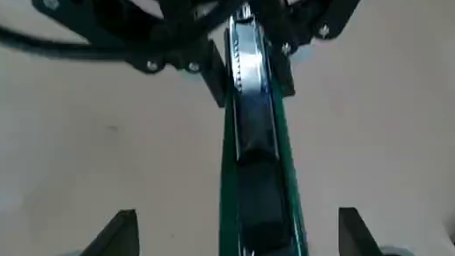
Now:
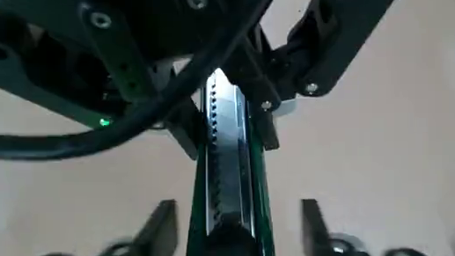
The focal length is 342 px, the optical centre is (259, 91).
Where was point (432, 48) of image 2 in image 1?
[429, 37]
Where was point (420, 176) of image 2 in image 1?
[416, 159]
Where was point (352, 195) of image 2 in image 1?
[350, 177]
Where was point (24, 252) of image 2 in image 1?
[37, 230]
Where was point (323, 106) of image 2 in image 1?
[323, 92]
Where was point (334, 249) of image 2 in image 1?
on the gripper
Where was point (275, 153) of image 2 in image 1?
hidden
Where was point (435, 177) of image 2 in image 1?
[430, 160]
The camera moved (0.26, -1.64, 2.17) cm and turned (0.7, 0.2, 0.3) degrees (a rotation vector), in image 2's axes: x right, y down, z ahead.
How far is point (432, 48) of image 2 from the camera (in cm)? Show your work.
Same point in image 1: (429, 37)
Lens distortion: small
Corrected for the turn = (429, 37) rotated by (-0.7, -0.2, -0.3) degrees = (427, 40)
Parallax in y = 40 - 48 = -8 px, too small to triangulate
Depth by eye ~ 58.6 cm
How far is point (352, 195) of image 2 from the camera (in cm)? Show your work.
Same point in image 1: (350, 177)
Lens distortion: small
Corrected for the turn = (350, 177) rotated by (-0.7, -0.2, -0.3) degrees = (349, 181)
Parallax in y = 181 - 195 = -14 px
Pixels from centre = 181 - 91 = 90 px
Depth = (focal length * move down - pixels from centre * move ahead) / parallax = (342 * (-1.64) - 90 * 2.17) / (-14) = (-560.88 - 195.3) / (-14) = -756.18 / (-14) = 54.0 cm
